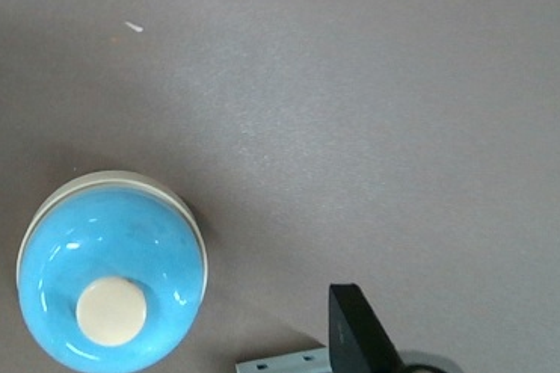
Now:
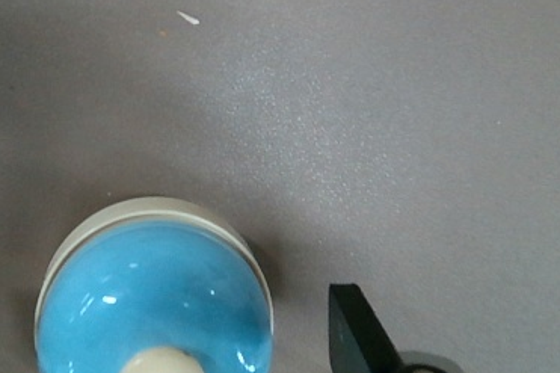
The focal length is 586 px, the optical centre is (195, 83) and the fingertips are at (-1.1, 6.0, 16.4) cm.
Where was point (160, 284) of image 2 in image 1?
[111, 232]
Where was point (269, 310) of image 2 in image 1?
[202, 256]
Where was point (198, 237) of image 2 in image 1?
[142, 198]
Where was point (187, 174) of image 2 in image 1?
[137, 151]
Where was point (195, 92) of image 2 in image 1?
[141, 86]
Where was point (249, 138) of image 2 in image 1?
[187, 121]
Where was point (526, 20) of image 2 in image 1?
[409, 20]
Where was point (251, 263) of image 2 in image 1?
[187, 219]
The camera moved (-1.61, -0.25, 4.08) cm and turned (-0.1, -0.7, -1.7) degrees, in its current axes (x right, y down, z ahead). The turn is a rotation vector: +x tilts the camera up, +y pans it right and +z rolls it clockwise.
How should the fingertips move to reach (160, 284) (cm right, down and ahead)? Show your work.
In image 1: (111, 232)
Lens distortion: small
With the camera's turn undone = (111, 232) rotated by (0.1, 0.7, 1.7) degrees = (114, 228)
Parallax in y = 228 - 284 = -56 px
Pixels from centre = 228 - 83 = 145 px
Depth = (focal length · move down - pixels from centre · move ahead) / parallax = (586 · (-0.25) - 145 · 4.08) / (-56) = (-146.5 - 591.6) / (-56) = -738.1 / (-56) = 13.2 cm
Right of the camera = (x - centre x) · depth / focal length = (160 - 195) · 13.2 / 586 = -0.8 cm
Down from the camera = (y - centre y) · depth / focal length = (284 - 83) · 13.2 / 586 = 4.5 cm
From the fingertips = (right, down, depth) - fingertips = (-0.8, 4.5, 13.2) - (-1.1, 6.0, 16.4) = (0.3, -1.5, -3.2) cm
Would the fingertips close on that exact spot? maybe
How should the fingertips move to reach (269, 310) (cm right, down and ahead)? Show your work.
In image 1: (202, 256)
Lens distortion: small
With the camera's turn undone = (202, 256) rotated by (0.1, 0.7, 1.7) degrees = (204, 255)
Parallax in x = 204 - 269 = -65 px
Pixels from centre = 204 - 195 = 9 px
Depth = (focal length · move right - pixels from centre · move ahead) / parallax = (586 · (-1.61) - 9 · 4.08) / (-65) = (-943.46 - 36.72) / (-65) = -980.18 / (-65) = 15.1 cm
Right of the camera = (x - centre x) · depth / focal length = (269 - 195) · 15.1 / 586 = 1.9 cm
Down from the camera = (y - centre y) · depth / focal length = (310 - 83) · 15.1 / 586 = 5.8 cm
From the fingertips = (right, down, depth) - fingertips = (1.9, 5.8, 15.1) - (-1.1, 6.0, 16.4) = (3.0, -0.2, -1.3) cm
Would the fingertips close on that exact spot? maybe
